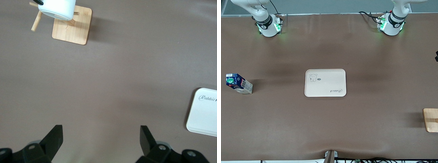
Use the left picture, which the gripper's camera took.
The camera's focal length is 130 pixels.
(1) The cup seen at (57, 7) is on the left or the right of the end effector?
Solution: left
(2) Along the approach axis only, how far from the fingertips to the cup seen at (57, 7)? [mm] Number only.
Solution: 177
